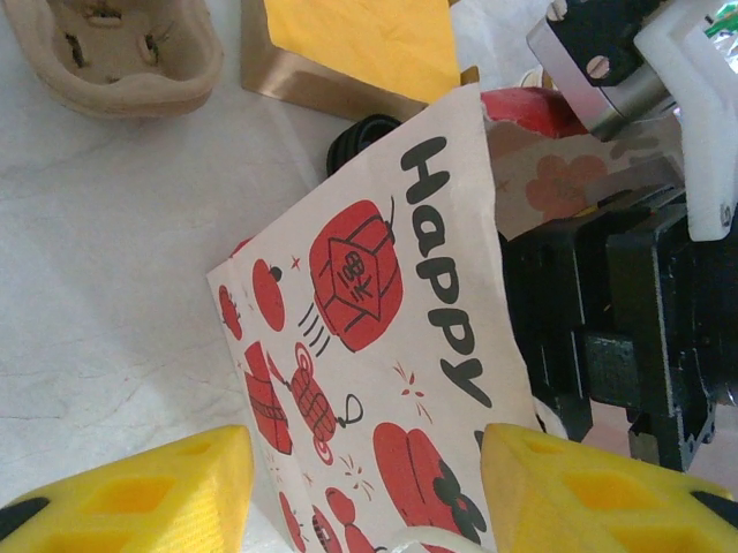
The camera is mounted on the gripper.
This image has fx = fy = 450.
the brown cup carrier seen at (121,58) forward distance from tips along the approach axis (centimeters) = 25.6
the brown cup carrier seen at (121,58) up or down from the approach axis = up
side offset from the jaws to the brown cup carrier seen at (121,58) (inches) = left: 6.2
